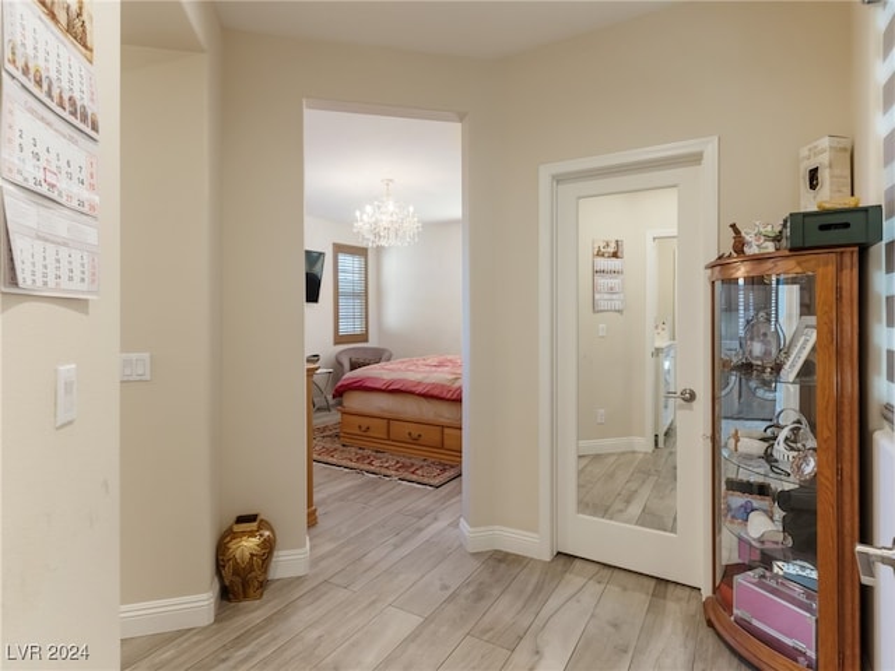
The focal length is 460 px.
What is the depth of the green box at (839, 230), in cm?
150.0
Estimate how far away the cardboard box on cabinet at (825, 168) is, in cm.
172.0
